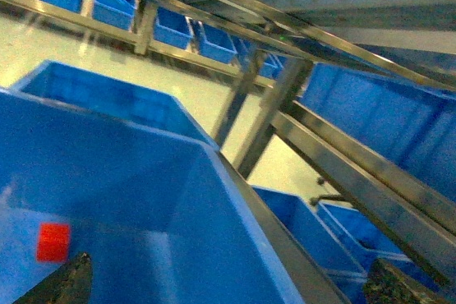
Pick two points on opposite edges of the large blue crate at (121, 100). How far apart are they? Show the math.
True size ≈ 32.9 cm
Edges: (29, 73), (196, 122)
Size in pixels = √((196 - 29)² + (122 - 73)²) = 174 px
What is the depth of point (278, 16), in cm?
36.7
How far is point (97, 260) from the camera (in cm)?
45.2
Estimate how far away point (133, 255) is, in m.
0.483
